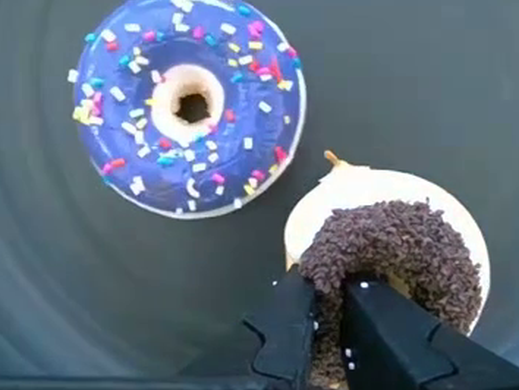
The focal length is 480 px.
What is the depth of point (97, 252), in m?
0.111
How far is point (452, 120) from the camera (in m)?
0.120
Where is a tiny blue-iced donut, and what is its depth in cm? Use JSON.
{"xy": [186, 75], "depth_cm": 9.8}
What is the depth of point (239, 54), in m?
0.095
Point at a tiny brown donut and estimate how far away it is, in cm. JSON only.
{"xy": [389, 238], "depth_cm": 9.6}
